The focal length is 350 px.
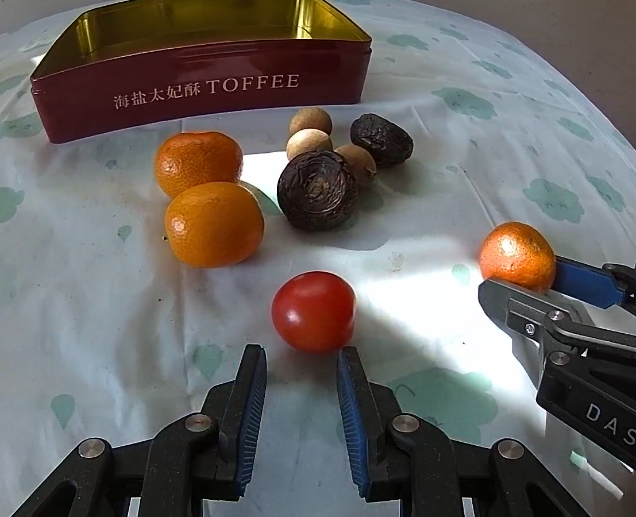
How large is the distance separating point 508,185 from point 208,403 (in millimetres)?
230

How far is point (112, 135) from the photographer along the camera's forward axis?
19.0 cm

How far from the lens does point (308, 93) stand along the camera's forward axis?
221 millimetres

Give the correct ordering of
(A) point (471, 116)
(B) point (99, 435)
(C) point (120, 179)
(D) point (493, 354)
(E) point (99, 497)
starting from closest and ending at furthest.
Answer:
(E) point (99, 497) < (B) point (99, 435) < (D) point (493, 354) < (C) point (120, 179) < (A) point (471, 116)

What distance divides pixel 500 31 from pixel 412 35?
357 millimetres

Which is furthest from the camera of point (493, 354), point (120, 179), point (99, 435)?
point (120, 179)

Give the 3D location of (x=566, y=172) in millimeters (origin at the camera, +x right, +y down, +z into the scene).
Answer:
(226, -78, 255)

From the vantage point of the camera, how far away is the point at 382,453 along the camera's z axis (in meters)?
0.071

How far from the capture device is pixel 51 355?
111 millimetres

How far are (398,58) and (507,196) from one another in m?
0.198

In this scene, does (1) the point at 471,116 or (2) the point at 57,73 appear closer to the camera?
(2) the point at 57,73

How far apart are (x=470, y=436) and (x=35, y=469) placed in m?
0.175

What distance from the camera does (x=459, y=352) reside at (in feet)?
0.471

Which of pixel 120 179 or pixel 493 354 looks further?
pixel 120 179

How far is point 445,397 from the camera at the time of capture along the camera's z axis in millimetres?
131

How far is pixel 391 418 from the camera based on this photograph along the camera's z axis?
3.20 inches

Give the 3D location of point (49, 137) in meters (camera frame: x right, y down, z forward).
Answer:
(-0.179, -0.083, 0.176)

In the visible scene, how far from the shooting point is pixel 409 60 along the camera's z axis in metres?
0.320

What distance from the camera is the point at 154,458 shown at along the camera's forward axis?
2.39 inches

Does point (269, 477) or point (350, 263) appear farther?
point (350, 263)

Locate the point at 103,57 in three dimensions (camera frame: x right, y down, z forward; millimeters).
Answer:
(-209, -201, 260)

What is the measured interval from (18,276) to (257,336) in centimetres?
12.6

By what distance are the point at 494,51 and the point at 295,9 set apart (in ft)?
1.080
